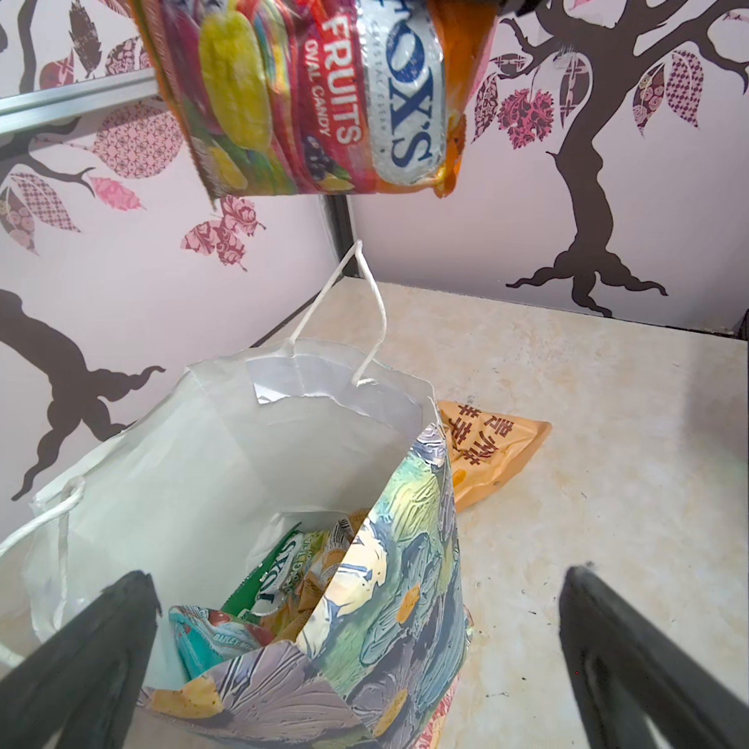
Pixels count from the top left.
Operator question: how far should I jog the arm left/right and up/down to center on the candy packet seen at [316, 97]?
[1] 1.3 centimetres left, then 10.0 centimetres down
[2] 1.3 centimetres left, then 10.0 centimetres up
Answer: [2]
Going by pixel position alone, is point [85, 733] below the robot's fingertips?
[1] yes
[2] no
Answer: [1]
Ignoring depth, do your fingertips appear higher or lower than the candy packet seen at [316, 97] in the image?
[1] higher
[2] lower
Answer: [2]
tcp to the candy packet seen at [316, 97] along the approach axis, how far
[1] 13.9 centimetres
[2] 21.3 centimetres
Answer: [1]
